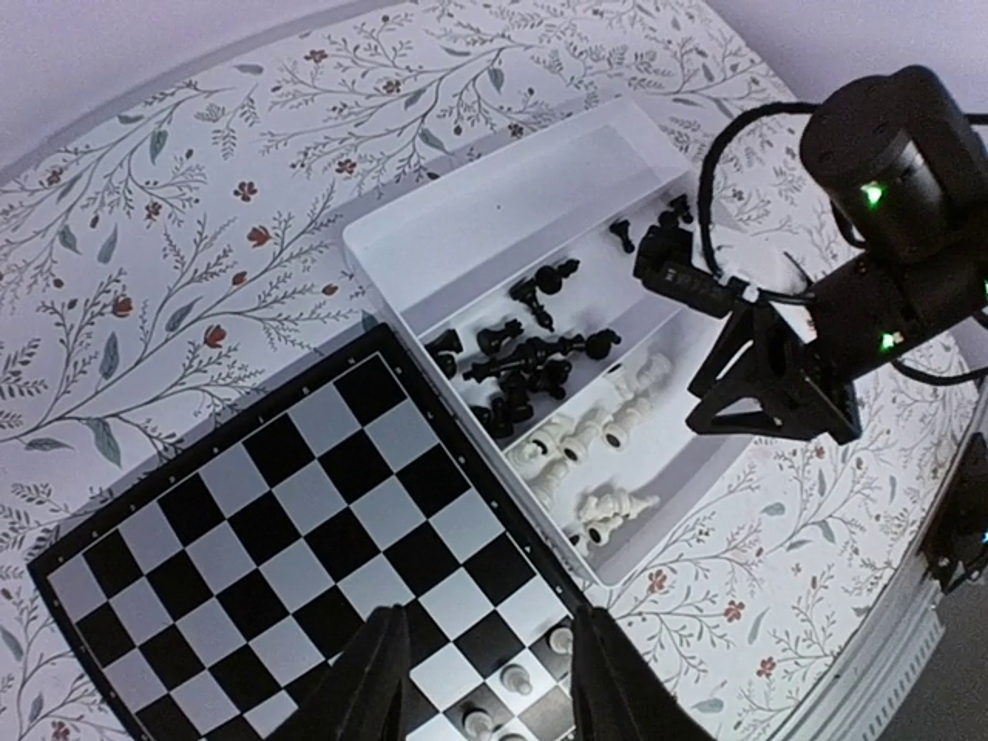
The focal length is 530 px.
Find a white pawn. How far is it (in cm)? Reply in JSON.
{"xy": [575, 446], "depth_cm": 31.4}
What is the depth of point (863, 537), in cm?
36.7
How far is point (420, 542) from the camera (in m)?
0.28
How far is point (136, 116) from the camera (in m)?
0.33
